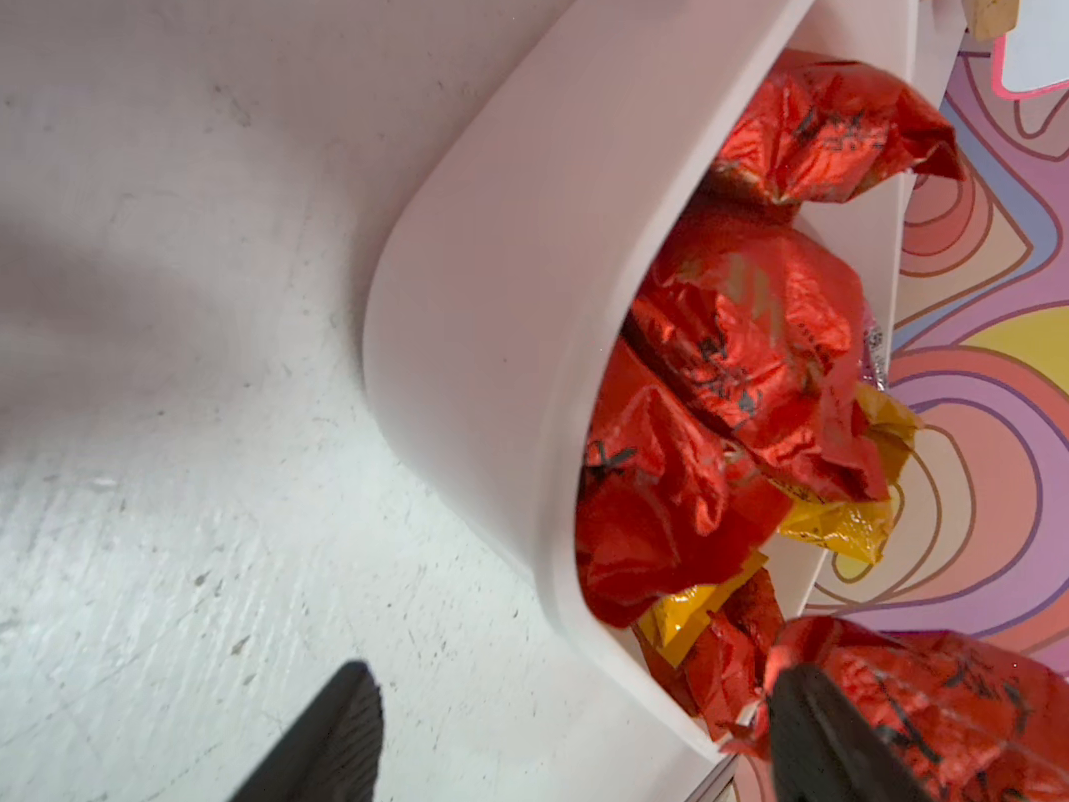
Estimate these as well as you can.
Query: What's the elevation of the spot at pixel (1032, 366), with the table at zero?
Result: 12 centimetres
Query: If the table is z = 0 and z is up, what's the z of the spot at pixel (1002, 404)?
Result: 10 centimetres
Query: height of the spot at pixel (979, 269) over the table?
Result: 6 centimetres
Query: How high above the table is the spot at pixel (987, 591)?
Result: 14 centimetres
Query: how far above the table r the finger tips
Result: 7 centimetres
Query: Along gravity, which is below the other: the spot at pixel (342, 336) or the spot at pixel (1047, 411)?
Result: the spot at pixel (342, 336)
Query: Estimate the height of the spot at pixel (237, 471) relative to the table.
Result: 0 centimetres
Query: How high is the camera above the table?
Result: 11 centimetres
